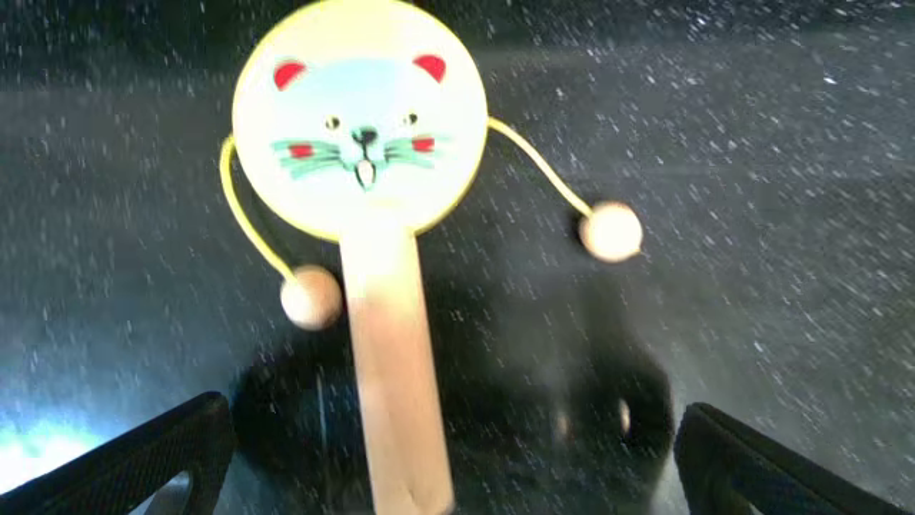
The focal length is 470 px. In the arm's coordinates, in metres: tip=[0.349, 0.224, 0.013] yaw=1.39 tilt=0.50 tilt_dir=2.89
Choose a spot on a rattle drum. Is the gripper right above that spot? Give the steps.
Rattle drum: at (362, 122)
Where the gripper would land: (455, 399)
Gap right in the image ≈ -0.018 m
Gap up in the image ≈ 0.054 m
Image right, in the arm's axes = (cos(yaw), sin(yaw)) = (cos(1.39), sin(1.39)) = (0.180, 0.984)
Image up, in the arm's axes = (-sin(yaw), cos(yaw)) = (-0.984, 0.180)
Move = gap right × image right + gap up × image up = -0.018 × (0.180, 0.984) + 0.054 × (-0.984, 0.180) = (-0.056, -0.008) m
Target = tip + move = (0.349, 0.224) + (-0.056, -0.008) = (0.293, 0.216) m
Length of the move = √((-0.056)² + (-0.008)²) = 0.057 m
Lined up (within 0.02 m)? 0.057 ≥ 0.02, so no
